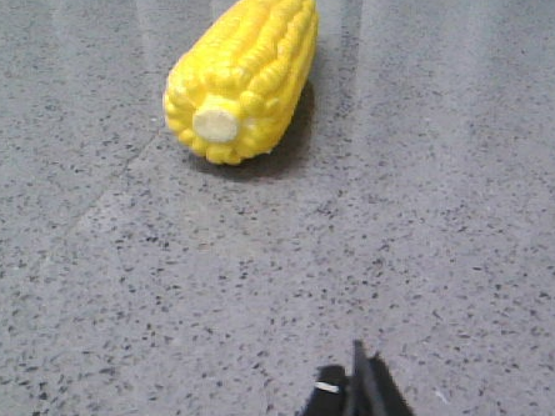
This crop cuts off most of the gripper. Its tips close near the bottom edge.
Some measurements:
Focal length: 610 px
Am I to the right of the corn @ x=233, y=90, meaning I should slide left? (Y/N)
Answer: Y
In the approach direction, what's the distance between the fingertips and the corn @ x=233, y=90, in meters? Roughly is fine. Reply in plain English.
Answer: Ignoring sideways offset, the corn @ x=233, y=90 is ahead of the fingertips along the gripper's pointing direction by 0.14 meters.
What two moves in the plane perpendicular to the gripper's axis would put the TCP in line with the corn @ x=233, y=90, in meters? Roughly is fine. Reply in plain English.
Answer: Aligning the claw with the corn @ x=233, y=90 in the gripper frame takes 0.05 meters left and 0.04 meters up.
